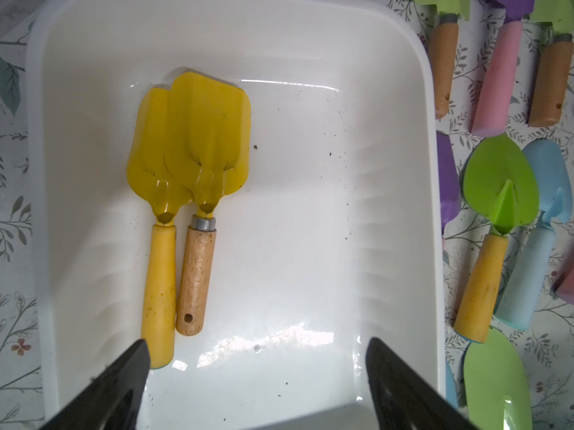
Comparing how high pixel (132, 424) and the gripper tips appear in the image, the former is lower.
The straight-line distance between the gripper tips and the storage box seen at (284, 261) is 12 centimetres.
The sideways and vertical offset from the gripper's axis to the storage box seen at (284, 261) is 3 centimetres to the right and 5 centimetres down.
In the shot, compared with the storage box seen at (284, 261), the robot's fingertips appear lower.
